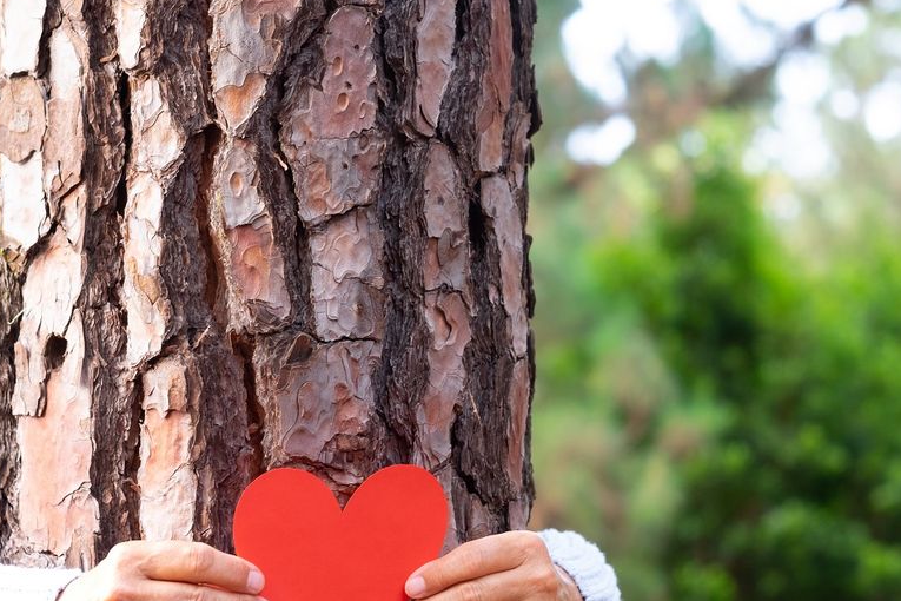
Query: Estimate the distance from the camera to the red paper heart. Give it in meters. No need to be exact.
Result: 1.17 m
